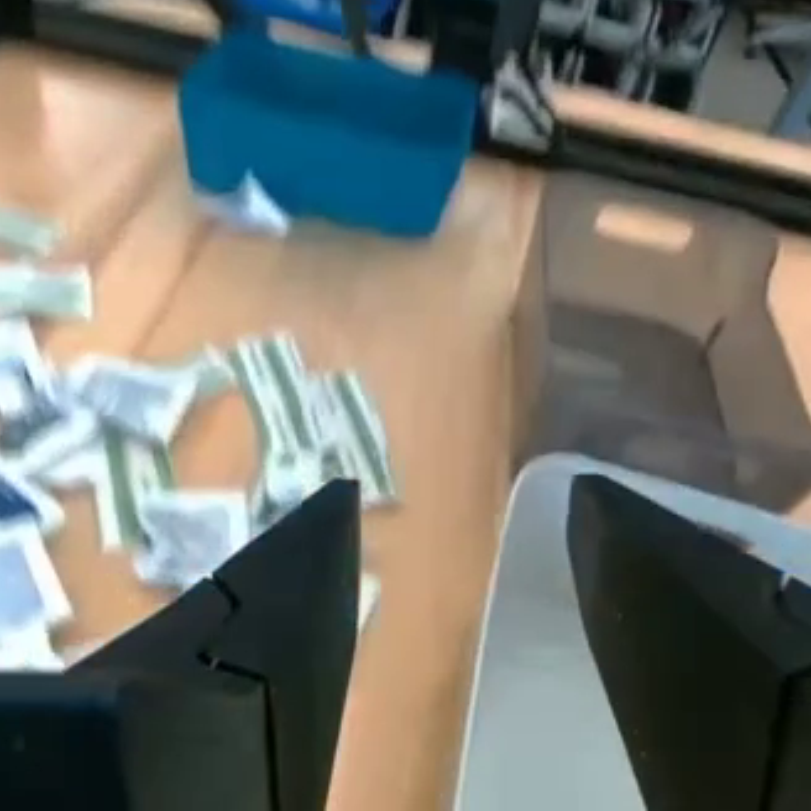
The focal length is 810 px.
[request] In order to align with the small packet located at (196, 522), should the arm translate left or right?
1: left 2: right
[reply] 1
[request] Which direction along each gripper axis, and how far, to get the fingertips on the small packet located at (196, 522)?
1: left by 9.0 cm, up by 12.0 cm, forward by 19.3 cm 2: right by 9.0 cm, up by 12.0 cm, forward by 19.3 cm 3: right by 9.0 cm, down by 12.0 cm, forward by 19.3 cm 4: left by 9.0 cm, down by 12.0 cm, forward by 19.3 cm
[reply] 4
